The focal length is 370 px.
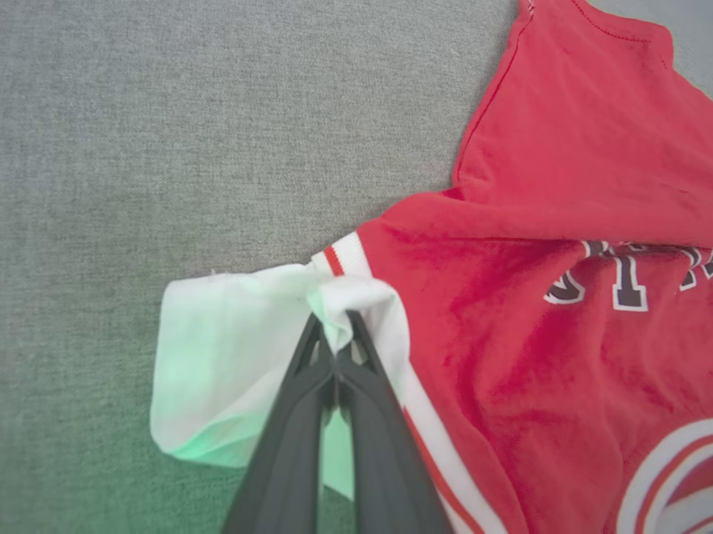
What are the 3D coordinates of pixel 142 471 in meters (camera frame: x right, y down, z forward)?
(-0.061, 0.059, 0.101)

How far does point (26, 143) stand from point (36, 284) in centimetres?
5.2

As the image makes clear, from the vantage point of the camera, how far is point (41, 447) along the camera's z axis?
0.095 meters

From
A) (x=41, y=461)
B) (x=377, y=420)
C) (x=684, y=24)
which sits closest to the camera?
(x=377, y=420)

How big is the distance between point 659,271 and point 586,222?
0.163 feet

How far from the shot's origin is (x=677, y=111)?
0.211 m

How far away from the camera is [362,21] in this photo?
0.573ft

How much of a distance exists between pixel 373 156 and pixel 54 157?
115mm

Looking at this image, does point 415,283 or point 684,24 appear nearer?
point 415,283

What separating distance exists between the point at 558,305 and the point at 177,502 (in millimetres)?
152

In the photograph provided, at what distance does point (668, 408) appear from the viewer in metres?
0.157

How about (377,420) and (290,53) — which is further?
(290,53)

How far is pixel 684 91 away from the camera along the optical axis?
0.737 ft

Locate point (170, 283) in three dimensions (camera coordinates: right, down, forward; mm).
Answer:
(-60, 5, 114)

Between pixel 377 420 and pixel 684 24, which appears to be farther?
pixel 684 24

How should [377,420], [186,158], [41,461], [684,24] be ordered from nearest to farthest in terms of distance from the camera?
[377,420]
[41,461]
[186,158]
[684,24]

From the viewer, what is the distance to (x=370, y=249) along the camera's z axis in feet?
0.428

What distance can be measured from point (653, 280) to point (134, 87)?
0.236m

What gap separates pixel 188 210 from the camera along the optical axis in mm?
123

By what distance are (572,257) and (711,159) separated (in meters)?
0.135

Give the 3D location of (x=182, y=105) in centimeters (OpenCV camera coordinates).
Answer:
(-6.7, -6.2, 13.5)

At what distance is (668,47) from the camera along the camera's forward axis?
23.5 cm

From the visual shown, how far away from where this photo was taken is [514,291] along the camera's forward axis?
0.475 ft
